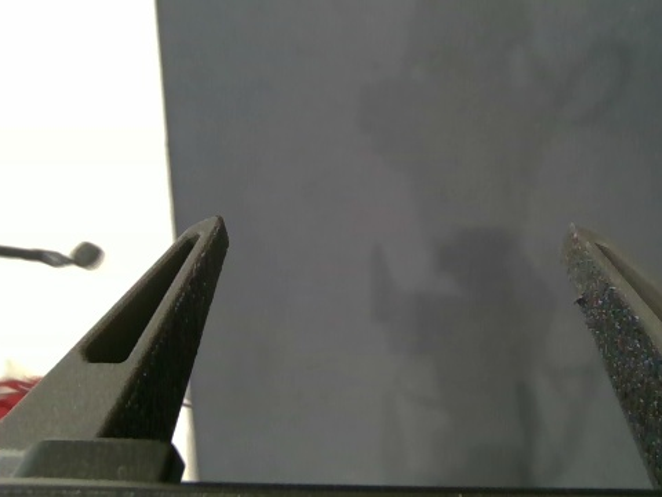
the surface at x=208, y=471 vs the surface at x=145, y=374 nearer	The surface at x=145, y=374.
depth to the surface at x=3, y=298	1484 mm.
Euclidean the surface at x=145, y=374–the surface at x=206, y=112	335 mm.
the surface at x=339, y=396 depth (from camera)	359 mm.
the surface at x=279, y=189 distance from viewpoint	361 mm.
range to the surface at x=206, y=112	377 mm.
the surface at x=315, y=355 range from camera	364 mm.
